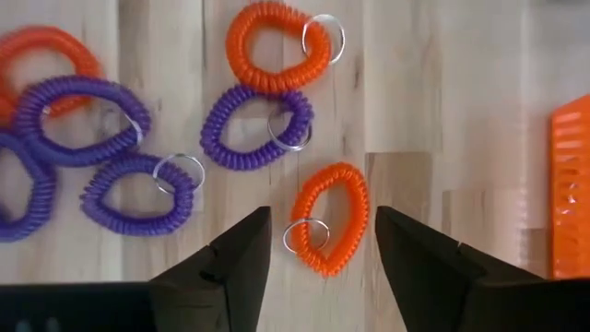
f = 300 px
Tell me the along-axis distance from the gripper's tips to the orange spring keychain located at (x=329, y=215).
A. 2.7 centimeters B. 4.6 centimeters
B. 4.6 centimeters
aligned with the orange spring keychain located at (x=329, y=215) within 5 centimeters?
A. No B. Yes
B. Yes
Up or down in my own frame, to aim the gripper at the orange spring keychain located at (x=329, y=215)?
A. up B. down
B. down
